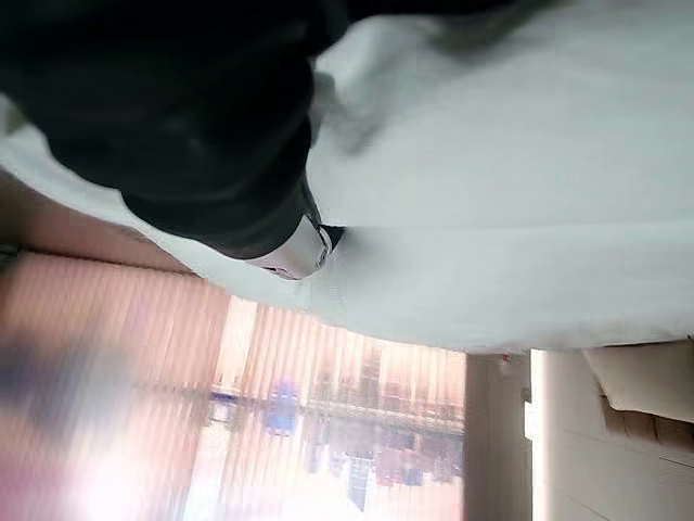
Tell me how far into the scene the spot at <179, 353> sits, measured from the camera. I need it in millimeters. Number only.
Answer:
2067
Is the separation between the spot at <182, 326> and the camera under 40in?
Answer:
No
